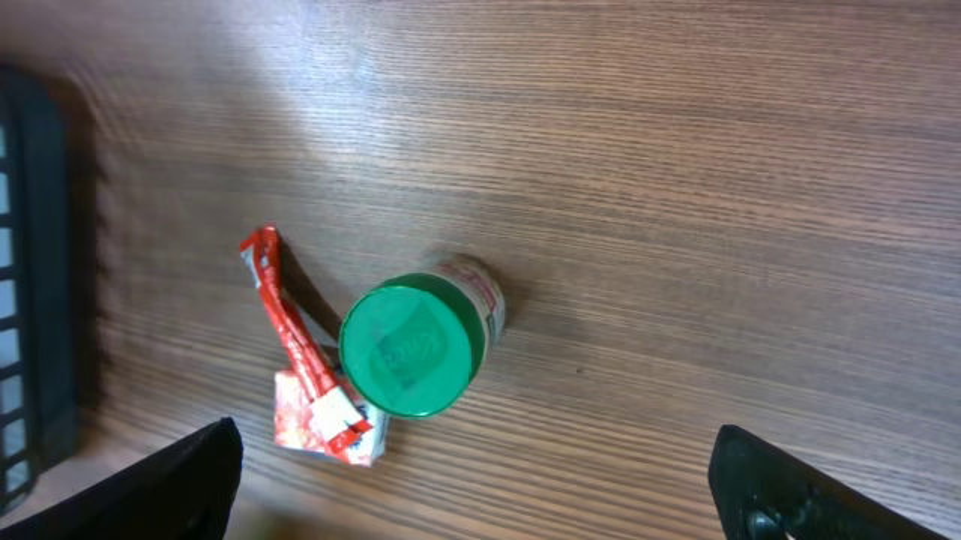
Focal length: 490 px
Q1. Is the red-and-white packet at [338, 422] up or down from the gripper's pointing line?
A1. For pointing at the red-and-white packet at [338, 422], the required vertical shift in the end effector's frame is down.

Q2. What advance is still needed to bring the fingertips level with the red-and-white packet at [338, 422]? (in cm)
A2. Depth-wise, along the approach, the red-and-white packet at [338, 422] lies in front of the fingers by 15.8 cm.

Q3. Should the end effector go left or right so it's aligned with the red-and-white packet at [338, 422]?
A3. The red-and-white packet at [338, 422] lies to the gripper's left.

